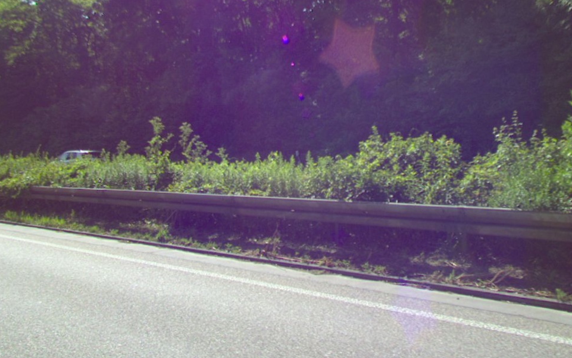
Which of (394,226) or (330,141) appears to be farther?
(330,141)

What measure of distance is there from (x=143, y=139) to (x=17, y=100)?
2262 cm

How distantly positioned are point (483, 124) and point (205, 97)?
57.8 feet

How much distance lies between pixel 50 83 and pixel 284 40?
31582mm

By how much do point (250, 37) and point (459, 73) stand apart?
52.2 feet

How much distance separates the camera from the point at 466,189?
25.0 ft

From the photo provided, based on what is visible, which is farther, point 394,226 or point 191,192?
point 191,192

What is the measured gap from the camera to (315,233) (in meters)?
9.10

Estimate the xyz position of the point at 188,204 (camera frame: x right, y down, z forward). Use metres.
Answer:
(-1.68, 0.42, 10.40)

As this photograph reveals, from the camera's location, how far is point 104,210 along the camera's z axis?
12.9 meters

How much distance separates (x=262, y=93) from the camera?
102 feet

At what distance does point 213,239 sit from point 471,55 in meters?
18.5

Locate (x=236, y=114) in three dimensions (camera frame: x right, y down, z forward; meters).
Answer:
(-2.91, -3.78, 35.32)

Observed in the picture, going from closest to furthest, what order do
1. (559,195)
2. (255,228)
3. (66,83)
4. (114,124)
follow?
1. (559,195)
2. (255,228)
3. (114,124)
4. (66,83)

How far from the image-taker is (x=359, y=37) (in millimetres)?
34764

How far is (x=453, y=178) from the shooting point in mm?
8266

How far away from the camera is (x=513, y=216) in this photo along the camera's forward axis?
249 inches

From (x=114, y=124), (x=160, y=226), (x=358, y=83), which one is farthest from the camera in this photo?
(x=114, y=124)

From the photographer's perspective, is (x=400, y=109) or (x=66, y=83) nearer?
(x=400, y=109)

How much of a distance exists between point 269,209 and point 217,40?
119 feet

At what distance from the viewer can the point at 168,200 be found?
1066 centimetres

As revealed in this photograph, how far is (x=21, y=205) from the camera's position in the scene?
1473cm

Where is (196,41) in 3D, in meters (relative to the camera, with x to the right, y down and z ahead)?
(-5.78, -8.62, 38.26)
